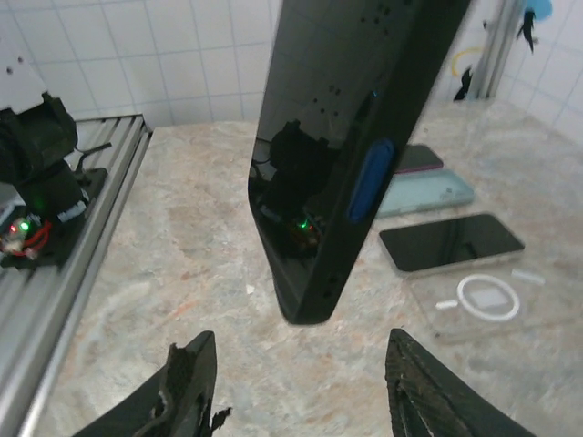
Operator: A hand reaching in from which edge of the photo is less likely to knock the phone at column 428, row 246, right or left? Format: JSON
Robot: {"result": "left"}
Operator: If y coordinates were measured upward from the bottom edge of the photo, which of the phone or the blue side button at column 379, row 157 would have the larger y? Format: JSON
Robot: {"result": "the blue side button"}
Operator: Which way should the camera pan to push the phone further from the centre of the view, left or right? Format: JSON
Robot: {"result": "left"}
